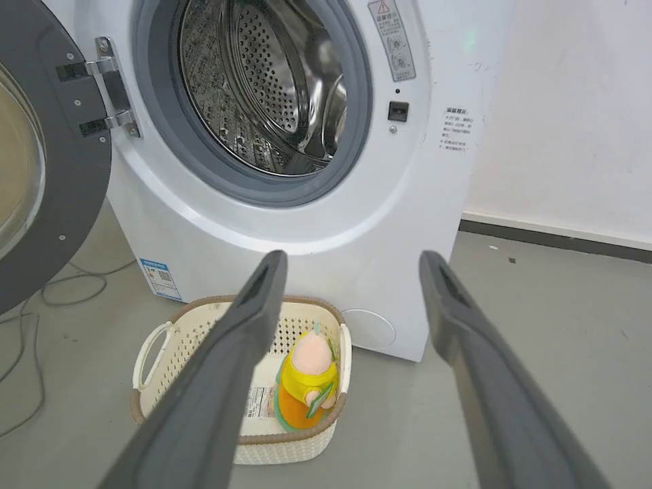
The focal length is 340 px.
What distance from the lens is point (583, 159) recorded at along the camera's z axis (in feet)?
2.53

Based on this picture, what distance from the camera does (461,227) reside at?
996mm

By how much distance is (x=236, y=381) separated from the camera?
0.07m

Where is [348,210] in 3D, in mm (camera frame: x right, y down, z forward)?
(34, -50, 491)

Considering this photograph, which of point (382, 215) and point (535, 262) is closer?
point (382, 215)

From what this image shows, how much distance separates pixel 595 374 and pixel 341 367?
0.53m

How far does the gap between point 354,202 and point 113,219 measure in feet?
3.15

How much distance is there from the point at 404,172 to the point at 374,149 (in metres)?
0.05

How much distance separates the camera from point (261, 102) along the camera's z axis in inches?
32.10

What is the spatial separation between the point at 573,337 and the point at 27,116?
1.01 m

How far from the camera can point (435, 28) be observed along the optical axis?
312 mm

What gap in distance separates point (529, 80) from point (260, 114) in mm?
635

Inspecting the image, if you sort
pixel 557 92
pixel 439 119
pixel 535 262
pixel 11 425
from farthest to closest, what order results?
pixel 535 262 > pixel 557 92 > pixel 11 425 > pixel 439 119

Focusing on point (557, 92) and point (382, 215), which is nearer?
point (382, 215)

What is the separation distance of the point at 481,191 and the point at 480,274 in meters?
0.23

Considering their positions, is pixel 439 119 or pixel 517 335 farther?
pixel 517 335

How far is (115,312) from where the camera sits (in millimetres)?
799

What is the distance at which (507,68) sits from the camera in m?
0.71

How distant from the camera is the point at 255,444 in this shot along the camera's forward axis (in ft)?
1.42

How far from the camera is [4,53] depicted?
14.53 inches

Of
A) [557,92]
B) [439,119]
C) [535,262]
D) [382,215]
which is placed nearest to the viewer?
[439,119]

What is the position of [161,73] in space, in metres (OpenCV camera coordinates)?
(-0.238, -0.248, 0.488)

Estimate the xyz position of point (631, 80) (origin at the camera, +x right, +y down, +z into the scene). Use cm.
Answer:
(65.9, -35.6, 65.2)
